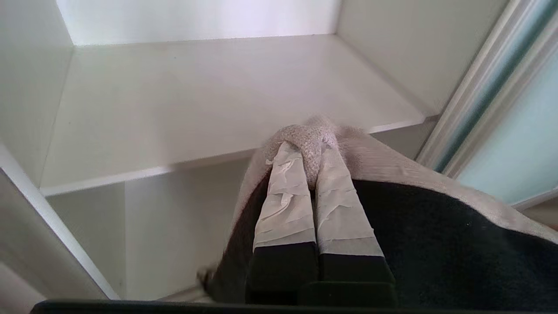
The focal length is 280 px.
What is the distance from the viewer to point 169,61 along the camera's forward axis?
653 millimetres

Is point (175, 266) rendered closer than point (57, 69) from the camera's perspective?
No

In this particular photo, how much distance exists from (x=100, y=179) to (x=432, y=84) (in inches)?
24.78

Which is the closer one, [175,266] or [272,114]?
[272,114]

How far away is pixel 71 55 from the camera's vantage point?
609 mm

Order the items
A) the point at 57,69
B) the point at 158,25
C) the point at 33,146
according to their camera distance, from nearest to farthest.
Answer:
1. the point at 33,146
2. the point at 57,69
3. the point at 158,25

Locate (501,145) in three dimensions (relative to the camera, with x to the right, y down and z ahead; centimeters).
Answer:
(49.7, -3.3, 62.7)

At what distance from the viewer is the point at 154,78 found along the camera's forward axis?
0.583m

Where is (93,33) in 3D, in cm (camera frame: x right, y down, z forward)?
(-44.7, -30.5, 67.4)

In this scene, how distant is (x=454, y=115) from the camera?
0.549 meters

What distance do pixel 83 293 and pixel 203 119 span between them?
363mm

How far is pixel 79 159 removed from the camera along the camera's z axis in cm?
40.2

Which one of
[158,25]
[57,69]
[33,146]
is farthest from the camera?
[158,25]

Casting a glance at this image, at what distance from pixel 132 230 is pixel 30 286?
1.571 feet

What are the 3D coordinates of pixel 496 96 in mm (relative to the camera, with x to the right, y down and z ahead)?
(404, -119, 522)

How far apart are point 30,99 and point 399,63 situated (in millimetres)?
704

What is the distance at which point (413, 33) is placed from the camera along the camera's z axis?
618 millimetres

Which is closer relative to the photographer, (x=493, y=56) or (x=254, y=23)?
(x=493, y=56)

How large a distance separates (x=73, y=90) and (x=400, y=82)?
2.273 feet

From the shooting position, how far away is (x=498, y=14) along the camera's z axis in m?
0.447

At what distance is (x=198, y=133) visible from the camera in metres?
0.474

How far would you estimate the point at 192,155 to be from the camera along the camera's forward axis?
0.439 m

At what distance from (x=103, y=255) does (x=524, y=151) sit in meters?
1.002
